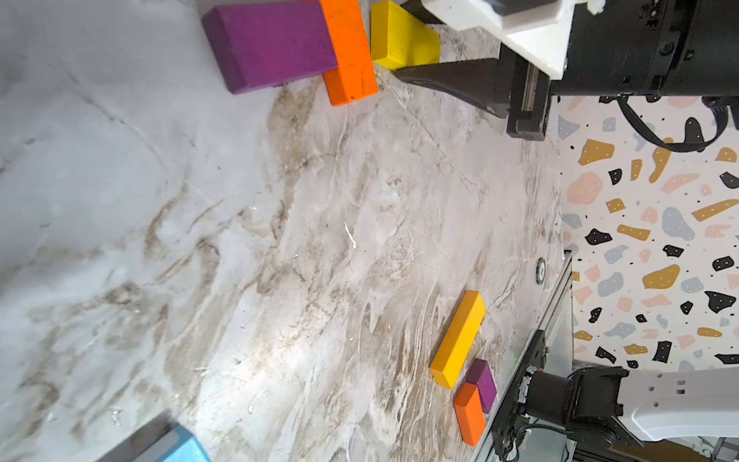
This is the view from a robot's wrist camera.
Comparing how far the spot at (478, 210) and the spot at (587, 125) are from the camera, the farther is the spot at (587, 125).
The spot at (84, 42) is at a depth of 5 in.
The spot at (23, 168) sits 5 in from the camera.
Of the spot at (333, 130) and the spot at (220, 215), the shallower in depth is the spot at (220, 215).
